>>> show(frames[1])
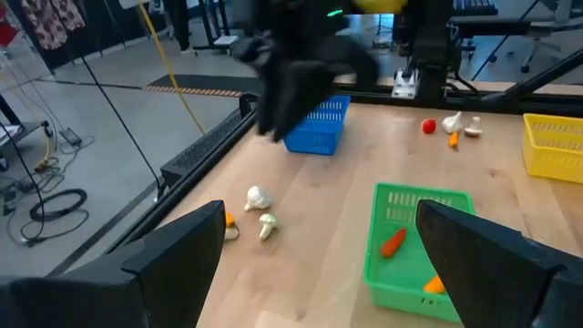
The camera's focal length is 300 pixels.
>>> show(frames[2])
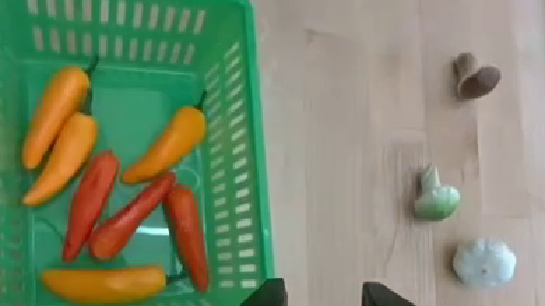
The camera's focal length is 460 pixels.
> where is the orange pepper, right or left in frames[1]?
right
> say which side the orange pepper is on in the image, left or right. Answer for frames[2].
left
